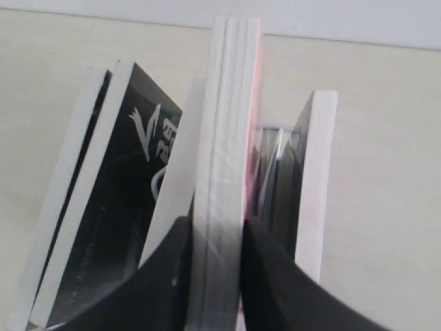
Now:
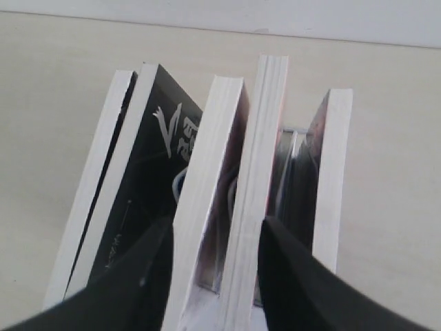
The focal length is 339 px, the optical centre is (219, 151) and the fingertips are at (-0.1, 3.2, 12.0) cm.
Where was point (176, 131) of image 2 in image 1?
[155, 133]
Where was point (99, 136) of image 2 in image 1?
[69, 139]
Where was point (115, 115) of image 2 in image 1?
[87, 117]
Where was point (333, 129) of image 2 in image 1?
[316, 133]
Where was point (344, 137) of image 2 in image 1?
[329, 141]
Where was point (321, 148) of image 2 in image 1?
[304, 151]
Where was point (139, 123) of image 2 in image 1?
[113, 125]
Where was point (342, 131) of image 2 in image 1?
[327, 134]
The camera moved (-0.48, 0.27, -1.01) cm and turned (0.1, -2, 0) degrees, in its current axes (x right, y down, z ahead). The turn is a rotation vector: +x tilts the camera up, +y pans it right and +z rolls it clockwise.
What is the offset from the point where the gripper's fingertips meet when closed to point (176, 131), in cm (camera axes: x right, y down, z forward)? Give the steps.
Match in image 1: (155, 133)
Lens distortion: small
Without the rotation = (155, 133) rotated by (-0.1, 2, 0) degrees = (167, 134)
Disparity in x = 167 - 176 = -9 px, too small to triangulate
Depth by eye ≈ 24.4 cm
Right of the camera = (x - centre x) × depth / focal length = (176 - 219) × 24.4 / 339 = -3.1 cm
Down from the camera = (y - centre y) × depth / focal length = (131 - 151) × 24.4 / 339 = -1.4 cm
From the fingertips = (right, down, depth) - fingertips = (-3.1, -1.4, 24.4) - (-0.1, 3.2, 12.0) = (-3.0, -4.6, 12.4) cm
Between the fingers? no
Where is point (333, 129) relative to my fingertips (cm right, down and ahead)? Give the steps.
Match in image 1: (316, 133)
Lens distortion: small
Without the rotation = (316, 133) rotated by (-0.1, 2, 0) degrees = (329, 133)
Disparity in x = 329 - 333 = -4 px, too small to triangulate
Depth by eye ≈ 17.5 cm
Right of the camera = (x - centre x) × depth / focal length = (333 - 219) × 17.5 / 339 = 5.9 cm
Down from the camera = (y - centre y) × depth / focal length = (129 - 151) × 17.5 / 339 = -1.1 cm
From the fingertips = (right, down, depth) - fingertips = (5.9, -1.1, 17.5) - (-0.1, 3.2, 12.0) = (6.0, -4.3, 5.5) cm
Between the fingers? no
